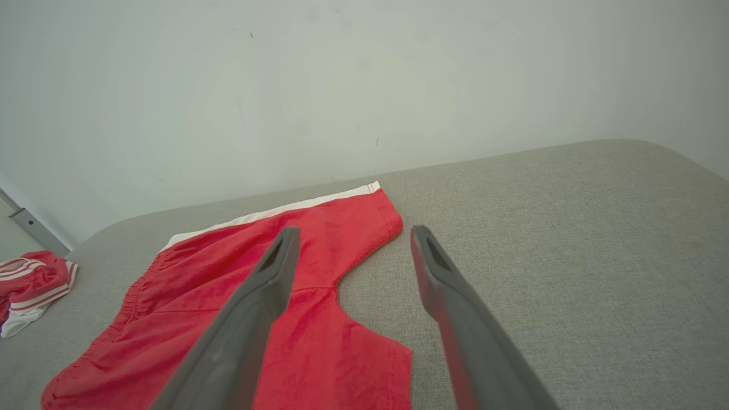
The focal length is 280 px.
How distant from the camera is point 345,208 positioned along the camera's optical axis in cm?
35.4

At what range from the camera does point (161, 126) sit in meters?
0.599

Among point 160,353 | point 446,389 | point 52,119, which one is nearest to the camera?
point 446,389

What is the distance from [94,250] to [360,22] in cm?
59.5

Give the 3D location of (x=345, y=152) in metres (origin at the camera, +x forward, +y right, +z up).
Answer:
(0.592, -0.034, 0.107)

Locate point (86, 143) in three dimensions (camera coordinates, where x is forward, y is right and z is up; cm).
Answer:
(64.4, -66.3, 14.4)

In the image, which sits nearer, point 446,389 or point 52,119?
point 446,389

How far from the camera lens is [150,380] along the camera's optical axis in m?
0.218

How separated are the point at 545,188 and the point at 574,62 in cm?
29.3

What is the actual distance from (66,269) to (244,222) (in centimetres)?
28.9

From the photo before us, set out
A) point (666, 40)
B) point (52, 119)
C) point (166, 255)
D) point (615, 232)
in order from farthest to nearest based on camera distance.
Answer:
point (52, 119), point (666, 40), point (166, 255), point (615, 232)

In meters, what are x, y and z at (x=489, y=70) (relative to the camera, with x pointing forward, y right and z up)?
(0.474, 0.220, 0.229)

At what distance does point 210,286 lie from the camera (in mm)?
281

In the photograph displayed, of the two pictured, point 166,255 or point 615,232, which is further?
point 166,255

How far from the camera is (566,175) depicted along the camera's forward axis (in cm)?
33.7

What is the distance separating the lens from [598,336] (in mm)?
186

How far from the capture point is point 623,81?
45.8 cm

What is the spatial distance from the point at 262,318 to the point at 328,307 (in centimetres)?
17.6

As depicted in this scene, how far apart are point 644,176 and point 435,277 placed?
382 mm

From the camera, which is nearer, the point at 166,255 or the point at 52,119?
the point at 166,255

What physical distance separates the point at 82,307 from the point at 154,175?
0.429m

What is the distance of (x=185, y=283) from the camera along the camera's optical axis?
0.927 feet

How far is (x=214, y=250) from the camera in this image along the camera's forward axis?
30.7cm
